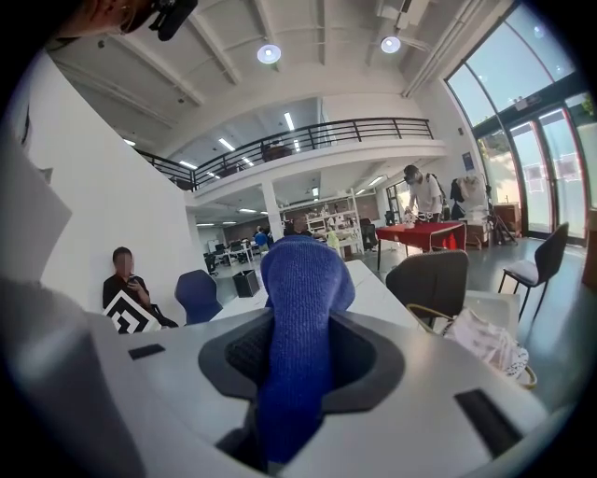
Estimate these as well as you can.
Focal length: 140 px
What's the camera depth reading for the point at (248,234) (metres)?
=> 7.61m
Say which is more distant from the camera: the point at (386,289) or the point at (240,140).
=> the point at (240,140)
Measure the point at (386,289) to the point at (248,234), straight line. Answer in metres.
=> 7.88m
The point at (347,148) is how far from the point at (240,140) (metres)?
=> 5.21m
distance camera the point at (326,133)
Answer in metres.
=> 3.47m
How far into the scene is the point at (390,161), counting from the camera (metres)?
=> 3.43m
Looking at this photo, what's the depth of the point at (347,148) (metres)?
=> 3.01m
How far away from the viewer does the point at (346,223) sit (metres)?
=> 3.62m
